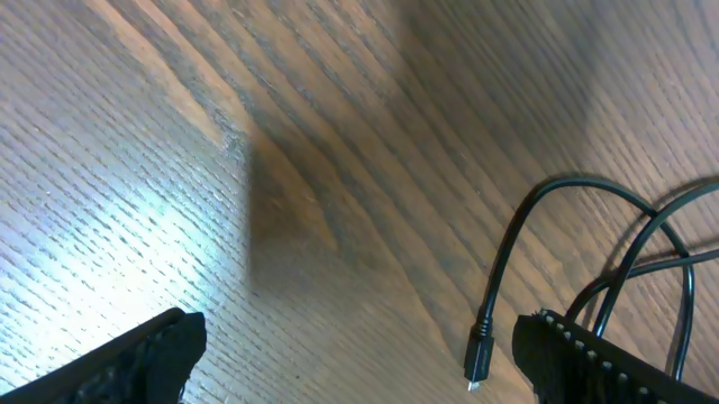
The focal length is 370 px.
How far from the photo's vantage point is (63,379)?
0.199 feet

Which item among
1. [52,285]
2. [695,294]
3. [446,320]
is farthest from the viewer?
[695,294]

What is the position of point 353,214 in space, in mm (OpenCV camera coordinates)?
(-4, 5, 155)

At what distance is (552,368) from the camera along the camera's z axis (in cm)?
8.8

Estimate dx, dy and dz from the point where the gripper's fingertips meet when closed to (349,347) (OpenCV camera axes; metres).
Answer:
(-0.004, 0.031, 0.068)

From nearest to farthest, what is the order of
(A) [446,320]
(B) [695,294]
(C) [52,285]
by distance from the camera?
(C) [52,285] < (A) [446,320] < (B) [695,294]

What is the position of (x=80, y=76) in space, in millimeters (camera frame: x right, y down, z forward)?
(-99, -44, 127)

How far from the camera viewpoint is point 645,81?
17.6 cm

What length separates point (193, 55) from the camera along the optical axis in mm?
134

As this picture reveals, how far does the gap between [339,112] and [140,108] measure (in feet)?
0.241

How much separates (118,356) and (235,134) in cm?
9.0

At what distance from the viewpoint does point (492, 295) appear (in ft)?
0.567

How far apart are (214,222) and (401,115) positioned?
8.8 centimetres

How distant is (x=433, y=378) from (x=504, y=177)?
101 mm

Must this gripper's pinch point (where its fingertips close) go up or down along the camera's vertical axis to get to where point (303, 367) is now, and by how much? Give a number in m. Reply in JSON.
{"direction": "down", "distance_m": 0.039}

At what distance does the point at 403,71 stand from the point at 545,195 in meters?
0.090

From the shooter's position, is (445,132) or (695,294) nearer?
(445,132)

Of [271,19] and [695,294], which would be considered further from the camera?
[695,294]

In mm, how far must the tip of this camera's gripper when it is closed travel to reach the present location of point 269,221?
69

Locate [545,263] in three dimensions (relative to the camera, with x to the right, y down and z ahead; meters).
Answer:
(0.090, 0.030, 0.179)

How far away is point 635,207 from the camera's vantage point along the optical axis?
7.29 inches

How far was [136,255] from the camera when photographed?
0.139 m

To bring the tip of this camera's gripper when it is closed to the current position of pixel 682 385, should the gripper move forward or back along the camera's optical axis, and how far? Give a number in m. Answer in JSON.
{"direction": "back", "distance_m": 0.035}

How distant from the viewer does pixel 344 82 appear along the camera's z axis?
14.6 centimetres

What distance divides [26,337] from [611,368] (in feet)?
0.612

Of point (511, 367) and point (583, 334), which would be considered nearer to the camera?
point (583, 334)

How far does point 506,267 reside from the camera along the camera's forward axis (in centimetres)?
17.4
